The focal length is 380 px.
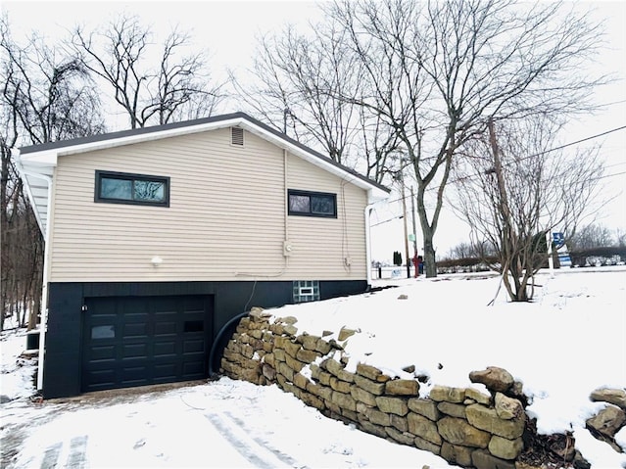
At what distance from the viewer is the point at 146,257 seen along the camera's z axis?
24.8 feet

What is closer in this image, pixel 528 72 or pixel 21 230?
pixel 528 72

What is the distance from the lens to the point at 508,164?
18.5ft

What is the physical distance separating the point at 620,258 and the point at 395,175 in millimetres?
10720

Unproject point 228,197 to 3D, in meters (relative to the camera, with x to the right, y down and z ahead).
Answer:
(-1.85, -0.82, 8.44)

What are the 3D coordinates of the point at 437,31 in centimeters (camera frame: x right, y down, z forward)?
(437, -713, 1351)

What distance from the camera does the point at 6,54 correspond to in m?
14.8

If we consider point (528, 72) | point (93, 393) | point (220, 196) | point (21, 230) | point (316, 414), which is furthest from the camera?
point (21, 230)

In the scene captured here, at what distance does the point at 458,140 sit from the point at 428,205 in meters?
4.02

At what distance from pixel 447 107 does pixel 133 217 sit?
11.4m

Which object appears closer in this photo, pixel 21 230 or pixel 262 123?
pixel 262 123

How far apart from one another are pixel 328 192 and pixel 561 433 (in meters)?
7.44

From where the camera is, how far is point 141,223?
7559mm

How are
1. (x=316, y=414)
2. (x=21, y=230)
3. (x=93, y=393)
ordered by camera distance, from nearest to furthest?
(x=316, y=414)
(x=93, y=393)
(x=21, y=230)

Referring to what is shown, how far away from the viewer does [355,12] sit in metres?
14.6

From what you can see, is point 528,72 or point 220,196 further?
point 528,72

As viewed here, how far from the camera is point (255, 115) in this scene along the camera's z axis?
17.0m

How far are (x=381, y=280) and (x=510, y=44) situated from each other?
45.4 feet

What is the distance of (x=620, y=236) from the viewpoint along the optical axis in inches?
1112

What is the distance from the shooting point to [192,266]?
794 cm

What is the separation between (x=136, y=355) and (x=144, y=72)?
53.2 feet

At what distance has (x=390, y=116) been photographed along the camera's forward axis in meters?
14.8

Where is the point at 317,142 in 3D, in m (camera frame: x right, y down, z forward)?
(0.22, -4.11, 17.16)
